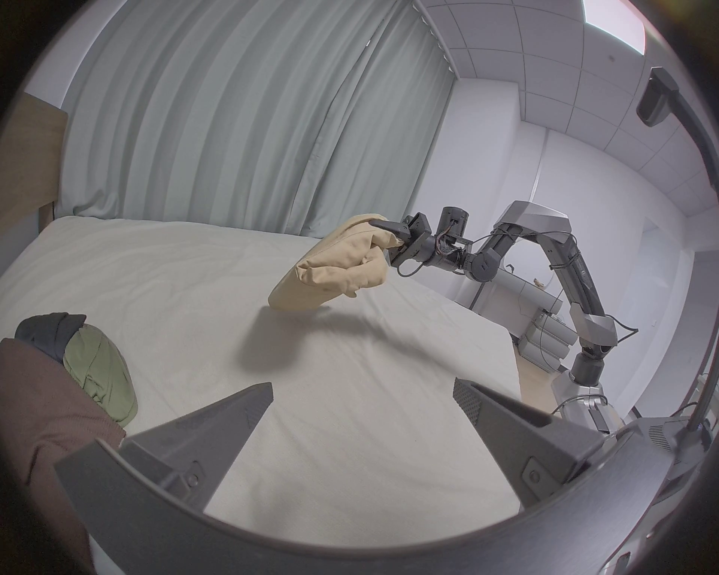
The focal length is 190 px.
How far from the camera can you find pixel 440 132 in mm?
1788

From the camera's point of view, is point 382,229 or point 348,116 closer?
point 382,229

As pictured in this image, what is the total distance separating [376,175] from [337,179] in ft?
1.42

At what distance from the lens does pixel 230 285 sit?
432 millimetres

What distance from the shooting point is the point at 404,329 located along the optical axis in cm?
54.8

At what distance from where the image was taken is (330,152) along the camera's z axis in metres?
1.15

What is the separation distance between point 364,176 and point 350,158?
0.675ft

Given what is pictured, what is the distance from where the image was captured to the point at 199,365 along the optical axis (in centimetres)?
21.8

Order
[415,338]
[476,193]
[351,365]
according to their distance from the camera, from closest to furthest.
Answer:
1. [351,365]
2. [415,338]
3. [476,193]

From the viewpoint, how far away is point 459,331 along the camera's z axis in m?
0.68

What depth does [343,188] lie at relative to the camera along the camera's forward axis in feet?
4.60

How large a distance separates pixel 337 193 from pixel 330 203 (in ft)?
0.33

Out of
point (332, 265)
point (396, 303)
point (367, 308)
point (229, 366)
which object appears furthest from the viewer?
point (396, 303)

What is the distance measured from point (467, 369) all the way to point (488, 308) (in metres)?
2.32

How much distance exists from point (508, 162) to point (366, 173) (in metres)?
2.00

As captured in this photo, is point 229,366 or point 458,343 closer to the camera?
point 229,366

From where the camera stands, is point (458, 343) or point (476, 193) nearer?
point (458, 343)

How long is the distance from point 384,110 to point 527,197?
6.764 feet

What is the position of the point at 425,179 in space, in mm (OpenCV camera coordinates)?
(759, -1235, 1985)

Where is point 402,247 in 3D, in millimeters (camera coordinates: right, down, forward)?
(79, -74, 344)

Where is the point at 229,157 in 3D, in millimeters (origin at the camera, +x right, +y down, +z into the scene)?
(-678, -682, 778)

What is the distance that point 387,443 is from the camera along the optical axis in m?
0.22

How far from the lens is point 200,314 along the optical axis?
11.95 inches
